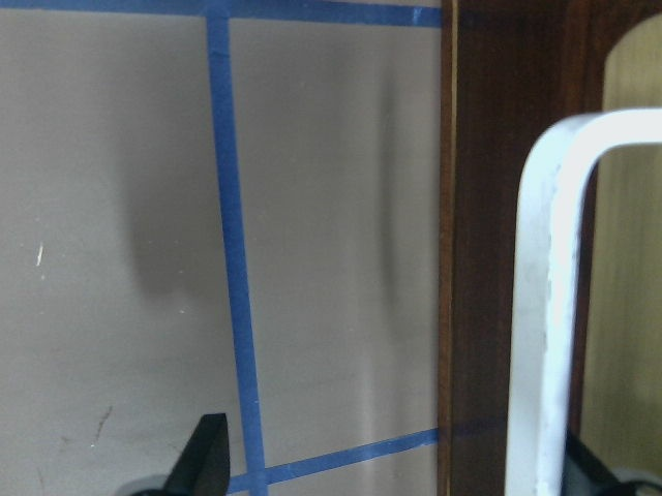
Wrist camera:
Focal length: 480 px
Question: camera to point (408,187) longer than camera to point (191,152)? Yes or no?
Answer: yes

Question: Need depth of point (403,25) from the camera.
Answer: Maybe 246 mm.

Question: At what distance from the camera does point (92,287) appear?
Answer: About 221 mm from the camera.

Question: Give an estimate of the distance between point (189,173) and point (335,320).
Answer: About 108 mm.

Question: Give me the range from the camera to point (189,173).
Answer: About 226 mm.

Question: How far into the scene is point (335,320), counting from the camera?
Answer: Maybe 263 mm.

